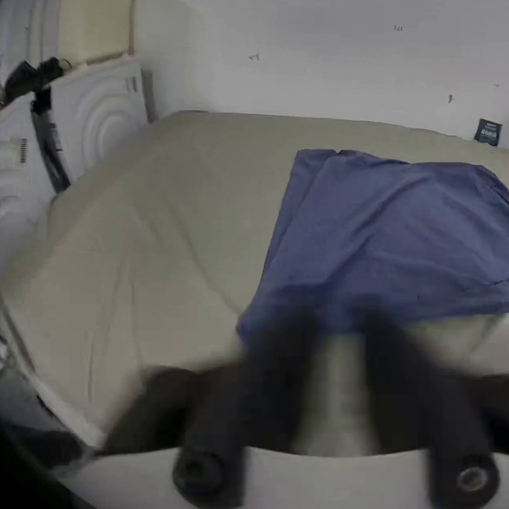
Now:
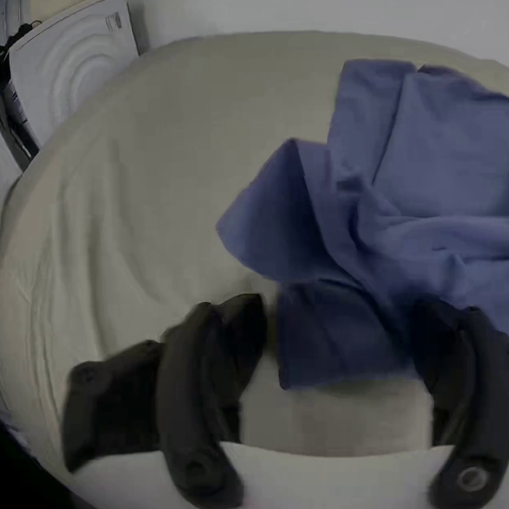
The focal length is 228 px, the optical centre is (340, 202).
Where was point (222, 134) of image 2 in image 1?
[238, 189]
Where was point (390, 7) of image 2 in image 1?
[338, 96]
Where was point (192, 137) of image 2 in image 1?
[222, 189]
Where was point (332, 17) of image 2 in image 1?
[297, 105]
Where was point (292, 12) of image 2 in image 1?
[268, 100]
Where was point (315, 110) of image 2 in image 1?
[281, 179]
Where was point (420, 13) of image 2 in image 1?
[360, 99]
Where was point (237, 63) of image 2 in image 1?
[235, 145]
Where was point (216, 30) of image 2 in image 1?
[210, 107]
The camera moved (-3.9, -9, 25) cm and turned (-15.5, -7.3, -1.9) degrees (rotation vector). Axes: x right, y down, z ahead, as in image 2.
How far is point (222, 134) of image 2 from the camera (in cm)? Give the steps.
In image 1: (238, 189)
Lens distortion: too large to triangulate
Depth ≈ 19.5 cm
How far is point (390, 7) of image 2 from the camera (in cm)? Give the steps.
In image 1: (338, 96)
Lens distortion: too large to triangulate
Depth ≈ 56.6 cm
